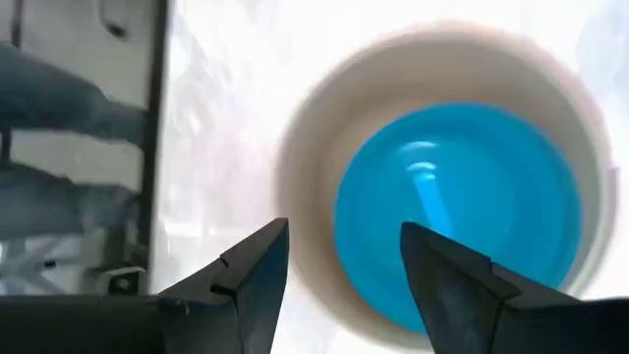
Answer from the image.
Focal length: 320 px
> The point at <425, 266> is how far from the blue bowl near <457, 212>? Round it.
That's roughly 5 in.
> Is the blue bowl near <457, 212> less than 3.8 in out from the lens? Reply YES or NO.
NO
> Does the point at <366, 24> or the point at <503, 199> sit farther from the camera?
The point at <366, 24>, by depth.
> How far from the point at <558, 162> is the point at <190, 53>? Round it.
They're about 14 in apart.
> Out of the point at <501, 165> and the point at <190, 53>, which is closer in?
Closer: the point at <501, 165>
